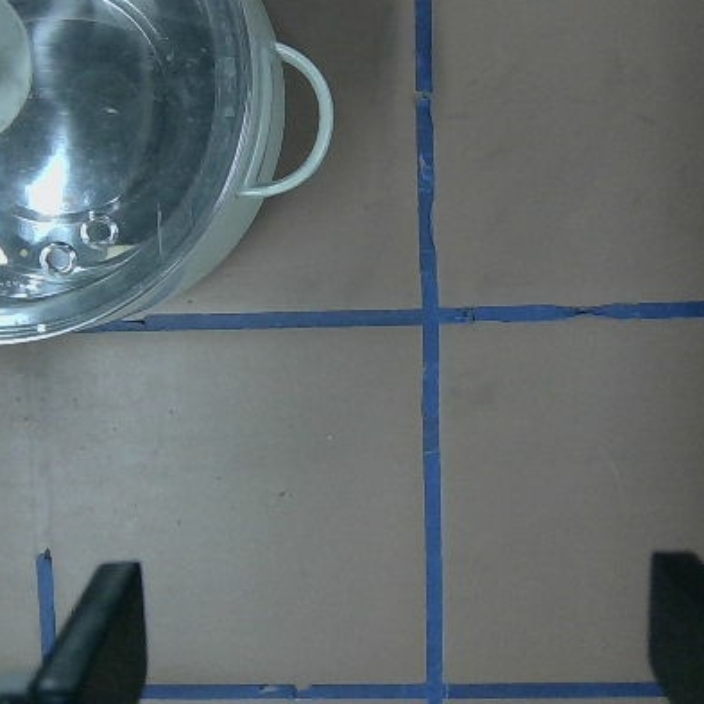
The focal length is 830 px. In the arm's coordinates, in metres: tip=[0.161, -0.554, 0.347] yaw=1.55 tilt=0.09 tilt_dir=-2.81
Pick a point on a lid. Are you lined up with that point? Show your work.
Lid: at (0, 42)
Where the gripper would land: (373, 363)
Gap right in the image ~ -0.147 m
Gap up in the image ~ 0.151 m
Image right, in the arm's axes = (cos(yaw), sin(yaw)) = (cos(1.55), sin(1.55)) = (0.021, 1.000)
Image up, in the arm's axes = (-sin(yaw), cos(yaw)) = (-1.000, 0.021)
Move = gap right * image right + gap up * image up = -0.147 * (0.021, 1.000) + 0.151 * (-1.000, 0.021) = (-0.154, -0.144) m
Target = tip + move = (0.161, -0.554) + (-0.154, -0.144) = (0.007, -0.698) m
Length of the move = sqrt((-0.154)**2 + (-0.144)**2) = 0.211 m
Lined up (within 0.02 m)? 0.211 >= 0.02, so no
